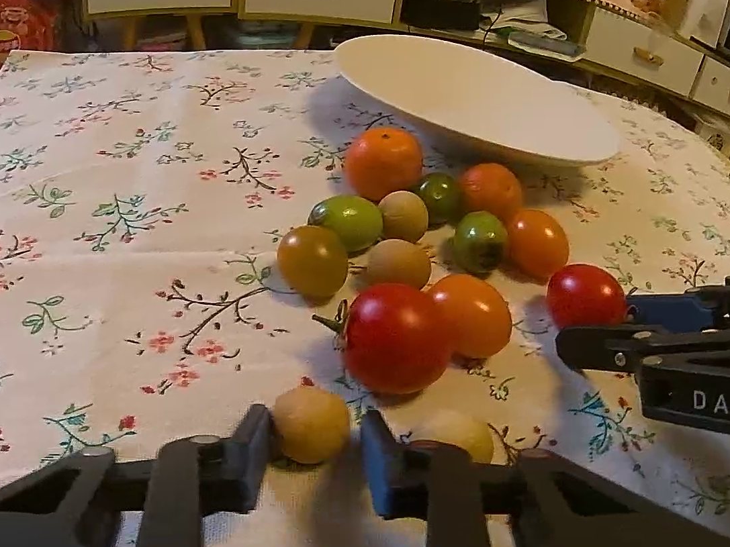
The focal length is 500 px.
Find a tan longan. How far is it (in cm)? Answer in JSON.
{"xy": [311, 426], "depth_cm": 14.9}
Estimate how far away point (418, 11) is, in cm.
106.2
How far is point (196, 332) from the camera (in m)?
0.196
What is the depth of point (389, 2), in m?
1.047
